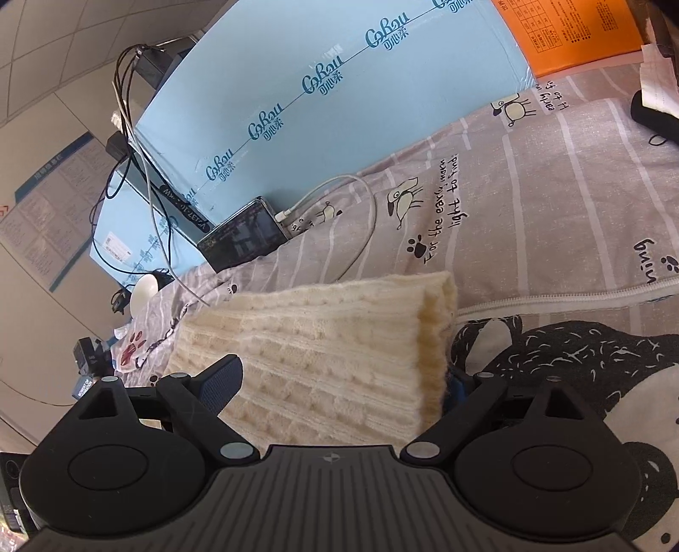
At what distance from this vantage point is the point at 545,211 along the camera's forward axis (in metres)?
0.148

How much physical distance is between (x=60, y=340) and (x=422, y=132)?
2.192 metres

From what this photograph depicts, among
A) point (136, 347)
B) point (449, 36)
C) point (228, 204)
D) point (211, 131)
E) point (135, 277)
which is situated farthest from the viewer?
point (135, 277)

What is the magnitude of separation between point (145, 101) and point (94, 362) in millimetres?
2872

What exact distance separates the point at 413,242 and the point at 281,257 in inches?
7.26

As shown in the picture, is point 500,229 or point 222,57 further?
point 222,57

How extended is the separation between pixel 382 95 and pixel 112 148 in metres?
0.547

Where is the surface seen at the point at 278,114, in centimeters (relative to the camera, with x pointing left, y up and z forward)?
(5.8, 19.0, 31.5)

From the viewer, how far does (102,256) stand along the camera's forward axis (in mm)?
664

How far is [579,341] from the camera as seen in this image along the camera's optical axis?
97 millimetres

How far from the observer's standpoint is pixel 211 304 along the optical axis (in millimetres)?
441

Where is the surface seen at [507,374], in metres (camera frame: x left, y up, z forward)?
(-0.074, -0.038, 0.114)

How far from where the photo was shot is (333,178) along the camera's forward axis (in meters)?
0.355

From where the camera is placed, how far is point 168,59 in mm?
340

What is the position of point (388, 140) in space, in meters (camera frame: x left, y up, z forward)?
(-0.065, 0.159, 0.323)

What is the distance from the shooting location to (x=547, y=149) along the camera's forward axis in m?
0.161

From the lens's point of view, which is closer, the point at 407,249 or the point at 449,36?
the point at 407,249

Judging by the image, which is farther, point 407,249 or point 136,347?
point 136,347

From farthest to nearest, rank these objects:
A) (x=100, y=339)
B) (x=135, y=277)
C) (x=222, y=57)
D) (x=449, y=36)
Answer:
(x=100, y=339) > (x=135, y=277) > (x=222, y=57) > (x=449, y=36)

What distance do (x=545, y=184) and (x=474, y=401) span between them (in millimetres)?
156

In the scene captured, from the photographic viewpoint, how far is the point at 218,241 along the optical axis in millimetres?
434

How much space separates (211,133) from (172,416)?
360 millimetres

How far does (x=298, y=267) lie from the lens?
317 millimetres
